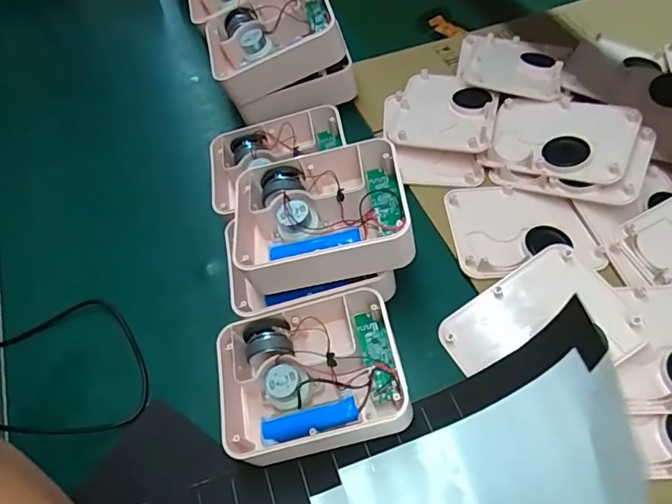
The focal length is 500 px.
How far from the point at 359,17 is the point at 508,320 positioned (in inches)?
32.73

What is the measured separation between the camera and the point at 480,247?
43.5cm

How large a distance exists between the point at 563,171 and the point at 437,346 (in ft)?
0.640

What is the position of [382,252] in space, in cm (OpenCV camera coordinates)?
(3.1, 0.0, 34.3)

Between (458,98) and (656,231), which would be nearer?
(656,231)

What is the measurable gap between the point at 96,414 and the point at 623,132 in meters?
0.502

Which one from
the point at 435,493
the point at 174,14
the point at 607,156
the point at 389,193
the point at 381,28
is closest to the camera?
the point at 435,493

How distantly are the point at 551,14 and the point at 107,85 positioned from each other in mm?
714

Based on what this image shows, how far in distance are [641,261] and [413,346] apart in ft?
0.663

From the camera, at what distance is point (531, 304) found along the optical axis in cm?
39.5

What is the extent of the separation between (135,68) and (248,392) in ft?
2.255

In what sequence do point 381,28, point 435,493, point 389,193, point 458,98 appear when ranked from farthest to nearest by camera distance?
point 381,28 → point 458,98 → point 389,193 → point 435,493

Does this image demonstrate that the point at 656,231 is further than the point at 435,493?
Yes

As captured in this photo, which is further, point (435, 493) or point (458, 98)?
point (458, 98)

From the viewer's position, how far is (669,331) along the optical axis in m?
0.376

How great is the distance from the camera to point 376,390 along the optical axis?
0.352 m

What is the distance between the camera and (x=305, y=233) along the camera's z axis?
14.53 inches

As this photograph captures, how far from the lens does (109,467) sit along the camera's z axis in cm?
35.9

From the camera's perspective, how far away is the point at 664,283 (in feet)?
1.314

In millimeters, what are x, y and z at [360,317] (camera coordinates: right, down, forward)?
(18, 50, 383)

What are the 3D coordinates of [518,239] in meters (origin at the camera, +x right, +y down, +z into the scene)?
(0.160, -0.011, 0.442)

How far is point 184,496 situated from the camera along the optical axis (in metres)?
0.352

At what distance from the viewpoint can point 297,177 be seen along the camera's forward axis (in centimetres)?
39.5
